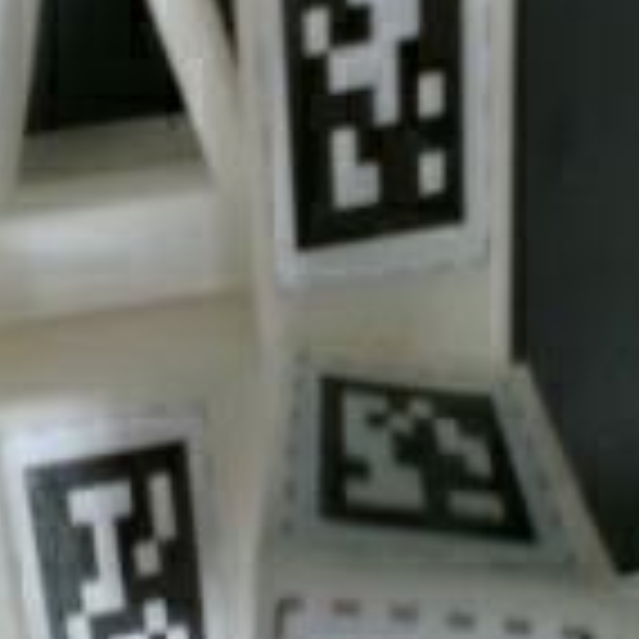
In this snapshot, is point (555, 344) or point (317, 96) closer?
point (317, 96)

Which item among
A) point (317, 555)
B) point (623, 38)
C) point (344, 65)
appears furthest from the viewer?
point (623, 38)

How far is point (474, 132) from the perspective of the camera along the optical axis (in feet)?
0.274

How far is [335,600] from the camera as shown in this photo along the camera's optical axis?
60mm

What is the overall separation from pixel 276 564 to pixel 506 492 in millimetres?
24

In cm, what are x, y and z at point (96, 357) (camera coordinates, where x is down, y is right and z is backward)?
(0.3, -2.9, -9.3)

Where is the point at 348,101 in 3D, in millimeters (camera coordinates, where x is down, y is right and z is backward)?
(-14, 3, -83)

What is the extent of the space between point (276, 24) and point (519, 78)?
4.38 inches

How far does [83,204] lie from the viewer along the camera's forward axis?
0.312 feet

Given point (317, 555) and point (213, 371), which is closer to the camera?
point (317, 555)

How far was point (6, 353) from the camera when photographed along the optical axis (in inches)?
3.73

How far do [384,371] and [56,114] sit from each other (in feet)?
0.391

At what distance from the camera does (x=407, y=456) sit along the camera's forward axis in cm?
7.3

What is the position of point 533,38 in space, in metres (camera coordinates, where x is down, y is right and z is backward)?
(-0.039, 0.053, -0.175)

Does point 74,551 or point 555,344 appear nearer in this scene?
point 74,551

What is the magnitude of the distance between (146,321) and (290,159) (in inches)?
0.97

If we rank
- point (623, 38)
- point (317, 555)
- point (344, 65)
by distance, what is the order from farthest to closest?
point (623, 38) → point (344, 65) → point (317, 555)

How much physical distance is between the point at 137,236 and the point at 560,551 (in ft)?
0.192

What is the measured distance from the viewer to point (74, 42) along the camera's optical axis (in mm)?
174

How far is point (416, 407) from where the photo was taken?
3.15 inches

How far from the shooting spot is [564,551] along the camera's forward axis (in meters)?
0.064

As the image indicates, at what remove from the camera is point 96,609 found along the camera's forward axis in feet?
0.315

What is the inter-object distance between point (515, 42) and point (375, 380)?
10.9 centimetres
